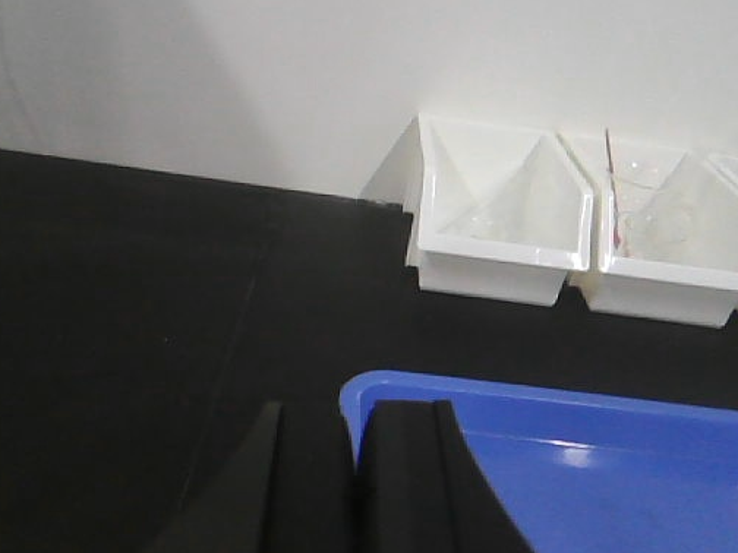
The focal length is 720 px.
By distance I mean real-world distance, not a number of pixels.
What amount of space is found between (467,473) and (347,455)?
0.02m

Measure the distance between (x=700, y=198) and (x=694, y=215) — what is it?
0.064 ft

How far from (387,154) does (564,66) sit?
8.37 inches

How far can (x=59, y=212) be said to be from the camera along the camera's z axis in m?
0.71

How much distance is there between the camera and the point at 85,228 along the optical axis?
68.3 centimetres

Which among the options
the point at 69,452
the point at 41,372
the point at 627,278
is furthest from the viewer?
the point at 627,278

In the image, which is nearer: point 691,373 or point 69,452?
point 69,452

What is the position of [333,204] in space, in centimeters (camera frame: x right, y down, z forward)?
(-4.1, -8.2, 82.6)

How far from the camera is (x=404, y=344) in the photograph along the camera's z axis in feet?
1.95

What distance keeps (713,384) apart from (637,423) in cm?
14.2

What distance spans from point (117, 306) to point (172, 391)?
0.12 m

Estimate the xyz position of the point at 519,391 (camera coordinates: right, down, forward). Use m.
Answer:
(0.104, 0.080, 0.505)

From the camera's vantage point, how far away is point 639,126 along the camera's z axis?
0.82m

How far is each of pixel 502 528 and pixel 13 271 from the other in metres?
0.60

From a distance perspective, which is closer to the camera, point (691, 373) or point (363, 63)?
point (691, 373)

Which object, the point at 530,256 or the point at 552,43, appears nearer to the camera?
the point at 530,256

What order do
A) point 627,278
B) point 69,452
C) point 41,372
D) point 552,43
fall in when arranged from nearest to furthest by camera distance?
point 69,452 < point 41,372 < point 627,278 < point 552,43

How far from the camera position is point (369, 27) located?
0.76m

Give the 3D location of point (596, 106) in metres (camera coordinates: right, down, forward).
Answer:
(0.251, -0.188, 0.807)

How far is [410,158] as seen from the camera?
83.0 centimetres

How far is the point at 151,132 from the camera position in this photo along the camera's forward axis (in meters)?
0.81

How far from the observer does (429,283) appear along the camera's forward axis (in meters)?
0.68

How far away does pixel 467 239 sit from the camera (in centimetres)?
63.9
